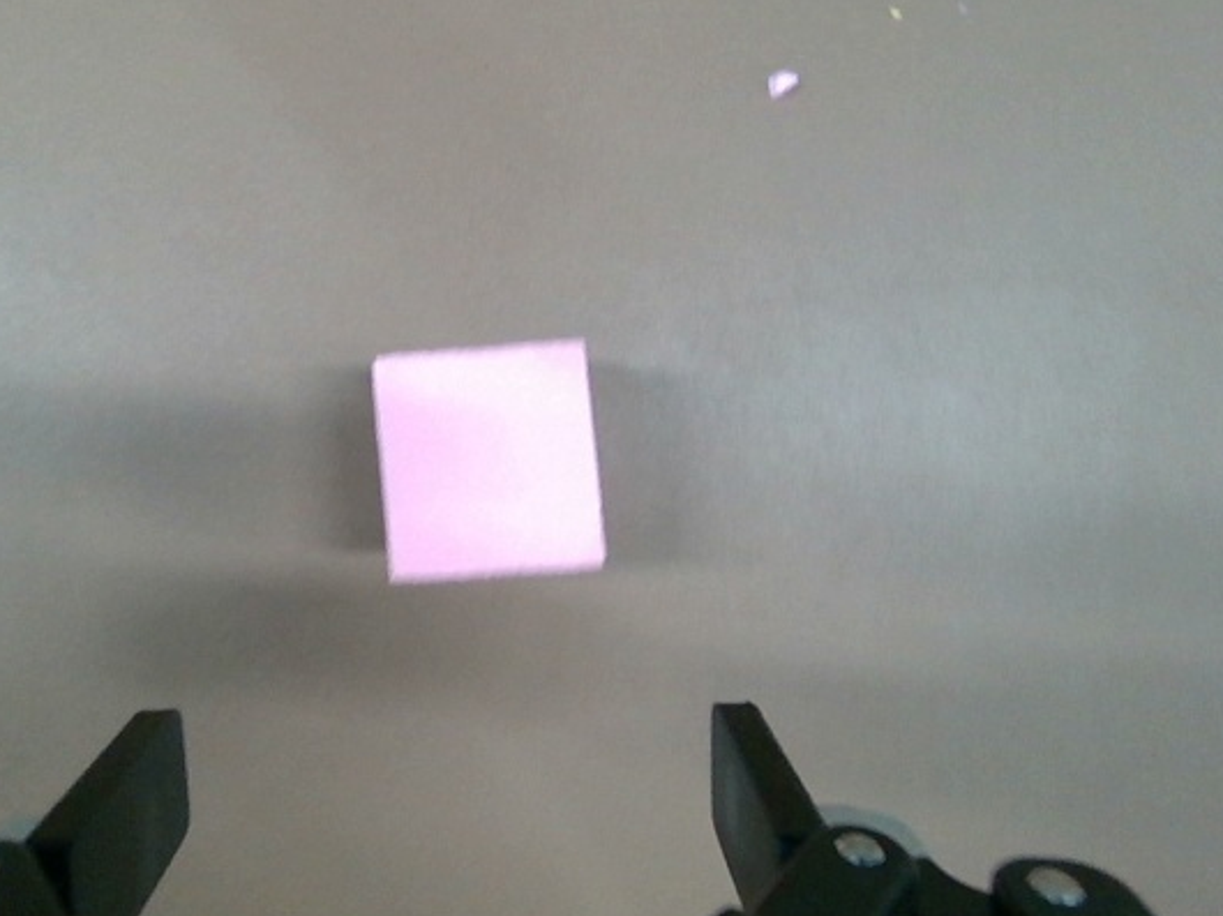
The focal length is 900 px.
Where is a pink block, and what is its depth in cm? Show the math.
Pixel: (488, 446)
Endpoints: (479, 349), (497, 574)
Span in the image = sqrt((497 - 479)**2 + (574 - 349)**2) = 226 px
Physical span ~ 6.4 cm
Depth = focal length * physical span / span in the image = 900 * 6.4 / 226 = 25.5 cm
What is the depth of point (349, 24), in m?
0.31
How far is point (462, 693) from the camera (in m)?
0.30
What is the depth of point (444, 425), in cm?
25.4
